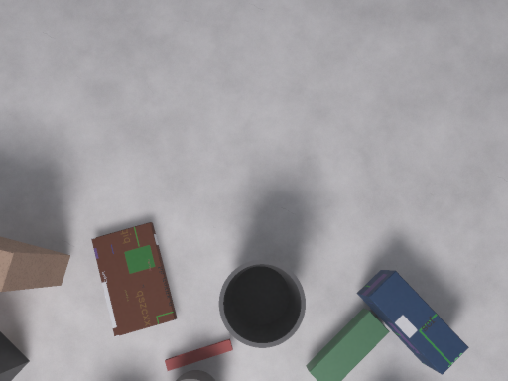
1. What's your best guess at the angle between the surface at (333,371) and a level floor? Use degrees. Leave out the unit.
0
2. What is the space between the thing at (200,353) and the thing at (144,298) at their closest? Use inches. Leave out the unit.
1.4
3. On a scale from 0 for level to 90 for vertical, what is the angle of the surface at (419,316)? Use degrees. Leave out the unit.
0
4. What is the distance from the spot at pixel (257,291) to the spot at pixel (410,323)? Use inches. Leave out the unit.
5.9
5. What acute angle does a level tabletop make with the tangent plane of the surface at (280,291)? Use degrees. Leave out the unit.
0
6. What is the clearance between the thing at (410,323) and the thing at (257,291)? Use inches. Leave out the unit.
2.5
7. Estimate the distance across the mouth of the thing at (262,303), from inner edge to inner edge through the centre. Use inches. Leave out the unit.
2.4
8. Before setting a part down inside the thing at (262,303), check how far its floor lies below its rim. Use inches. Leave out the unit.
4.2
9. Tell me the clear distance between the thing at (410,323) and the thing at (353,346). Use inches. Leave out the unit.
0.2
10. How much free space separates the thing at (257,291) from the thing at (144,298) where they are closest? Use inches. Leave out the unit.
2.1
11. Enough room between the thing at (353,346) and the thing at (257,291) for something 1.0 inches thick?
yes
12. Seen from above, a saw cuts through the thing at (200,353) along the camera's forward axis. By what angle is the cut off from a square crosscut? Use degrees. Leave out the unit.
17
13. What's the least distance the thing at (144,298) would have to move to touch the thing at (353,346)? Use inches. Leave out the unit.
5.4
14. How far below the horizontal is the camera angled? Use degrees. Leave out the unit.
82
